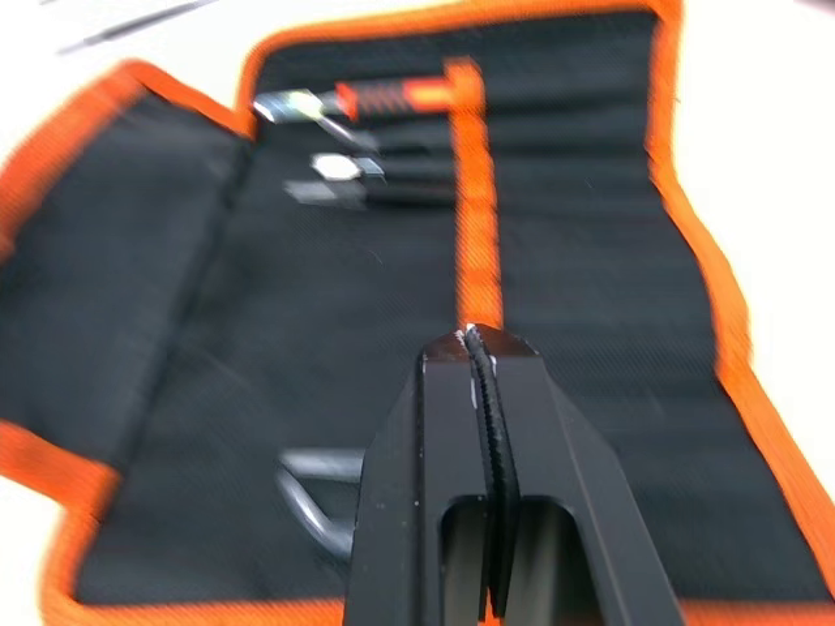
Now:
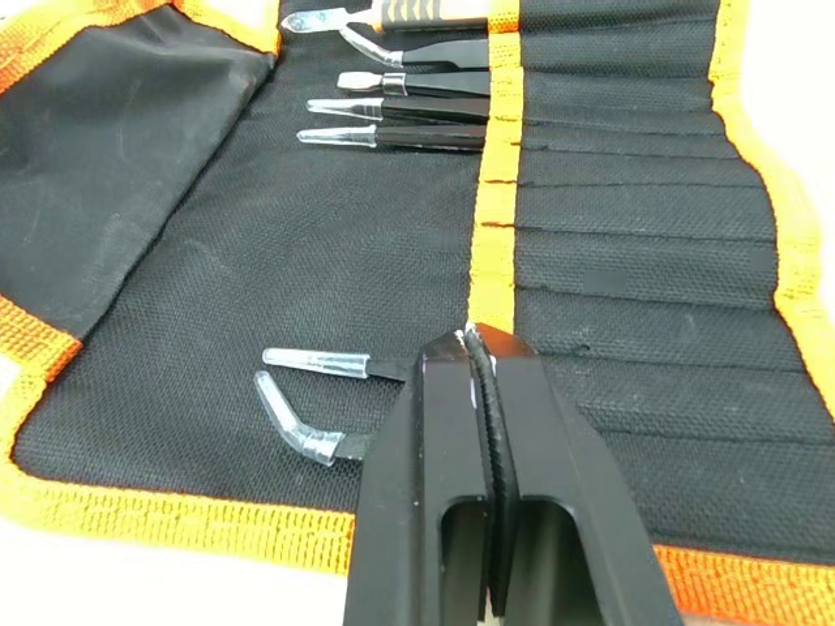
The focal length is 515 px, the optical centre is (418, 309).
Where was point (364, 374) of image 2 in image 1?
hidden
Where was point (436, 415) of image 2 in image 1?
on the gripper
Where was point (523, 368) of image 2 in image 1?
on the gripper
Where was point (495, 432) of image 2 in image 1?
on the gripper
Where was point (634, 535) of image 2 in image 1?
on the gripper
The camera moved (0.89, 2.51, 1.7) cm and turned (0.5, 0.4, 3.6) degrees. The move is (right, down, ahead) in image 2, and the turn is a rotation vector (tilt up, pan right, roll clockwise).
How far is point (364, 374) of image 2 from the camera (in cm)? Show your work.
Match in image 1: hidden, so can't triangulate
Depth by eye ≈ 11.1 cm
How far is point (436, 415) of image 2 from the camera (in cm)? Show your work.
Match in image 1: it moves with the camera, so can't triangulate
Depth by eye ≈ 6.7 cm
